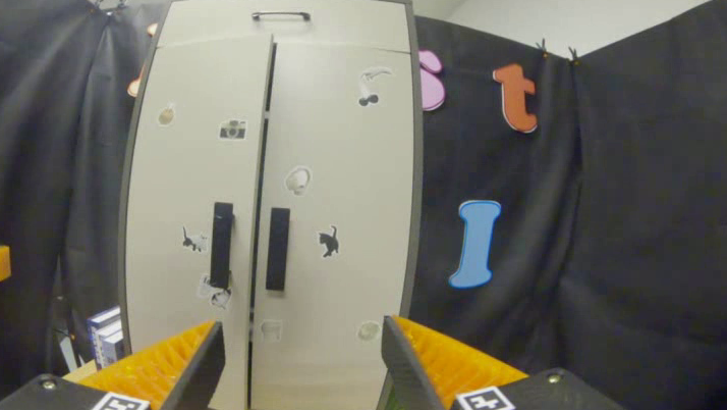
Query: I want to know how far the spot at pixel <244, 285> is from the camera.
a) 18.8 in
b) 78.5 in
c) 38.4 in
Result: a)
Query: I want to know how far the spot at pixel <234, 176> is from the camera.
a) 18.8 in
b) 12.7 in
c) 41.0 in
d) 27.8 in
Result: a)
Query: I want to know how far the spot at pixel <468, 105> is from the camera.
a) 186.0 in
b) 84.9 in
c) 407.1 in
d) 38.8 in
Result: d)
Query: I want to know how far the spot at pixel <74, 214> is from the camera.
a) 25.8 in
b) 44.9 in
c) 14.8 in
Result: a)
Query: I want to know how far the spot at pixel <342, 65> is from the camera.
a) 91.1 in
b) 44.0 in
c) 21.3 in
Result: c)
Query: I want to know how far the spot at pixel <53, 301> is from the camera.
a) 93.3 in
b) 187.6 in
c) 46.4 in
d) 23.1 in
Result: d)
